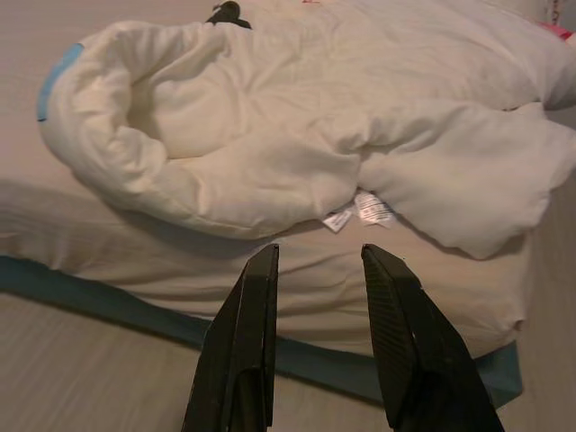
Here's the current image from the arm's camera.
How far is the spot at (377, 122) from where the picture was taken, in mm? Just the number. 405
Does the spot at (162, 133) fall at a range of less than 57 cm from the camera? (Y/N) Y
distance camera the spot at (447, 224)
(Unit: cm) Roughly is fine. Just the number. 39
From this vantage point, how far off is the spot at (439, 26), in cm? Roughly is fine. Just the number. 60
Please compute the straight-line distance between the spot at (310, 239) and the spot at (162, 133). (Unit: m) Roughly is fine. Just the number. 0.22
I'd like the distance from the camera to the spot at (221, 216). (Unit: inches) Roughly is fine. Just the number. 14
